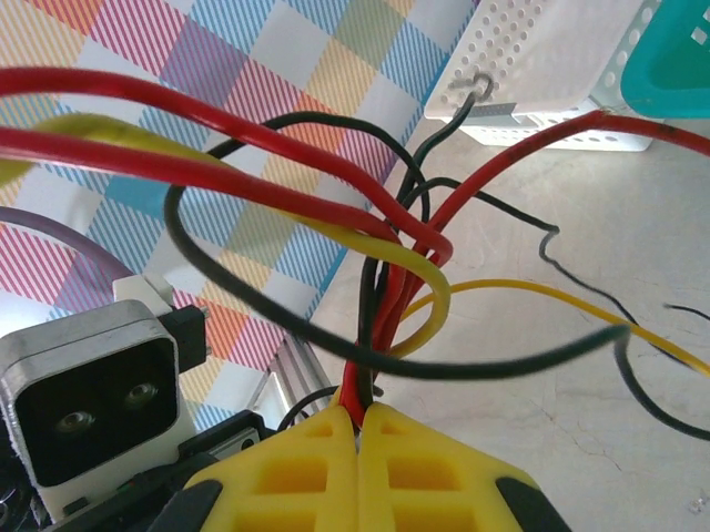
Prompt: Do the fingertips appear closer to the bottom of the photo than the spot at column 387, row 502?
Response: No.

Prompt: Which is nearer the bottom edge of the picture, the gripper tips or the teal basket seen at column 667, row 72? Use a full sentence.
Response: The gripper tips are closer to the bottom edge than the teal basket seen at column 667, row 72.

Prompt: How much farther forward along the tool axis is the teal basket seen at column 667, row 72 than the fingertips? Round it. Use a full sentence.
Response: Along where the gripper points, the separation between its tips and the teal basket seen at column 667, row 72 is 17 centimeters.

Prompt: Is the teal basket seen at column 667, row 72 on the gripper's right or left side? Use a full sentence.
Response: With the gripper as reference, the teal basket seen at column 667, row 72 sits to the right.

